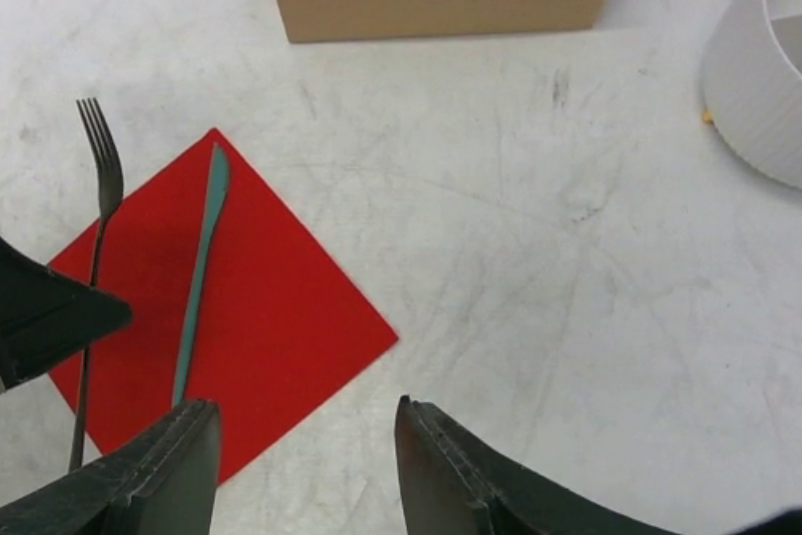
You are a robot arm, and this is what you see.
The depth of the white cup at 773,72 relative to the dark fork at 109,191, from the camera's perspective: closer.
The side of the image the white cup at 773,72 must move toward to reach the dark fork at 109,191 is the left.
From the slim grey-teal knife at 196,281, the jaws are off to the right as seen in the photo.
In image terms, the vertical direction the dark fork at 109,191 must move to reach the white cup at 773,72 is up.
